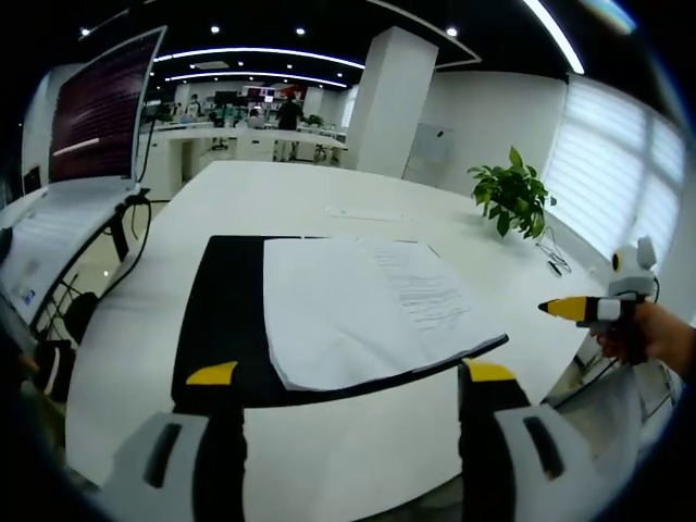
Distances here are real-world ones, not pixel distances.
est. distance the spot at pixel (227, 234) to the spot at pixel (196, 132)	2600 millimetres
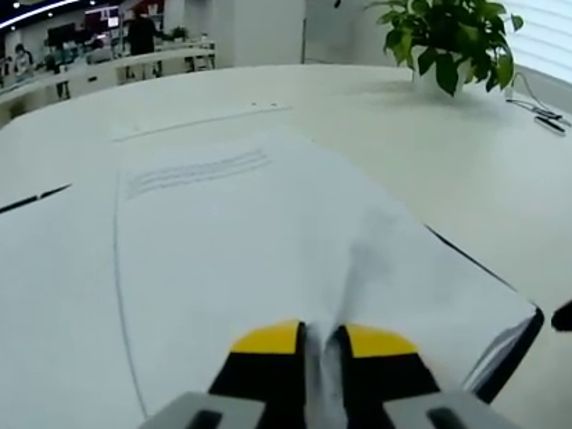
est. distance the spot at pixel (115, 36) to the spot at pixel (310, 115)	4947 millimetres
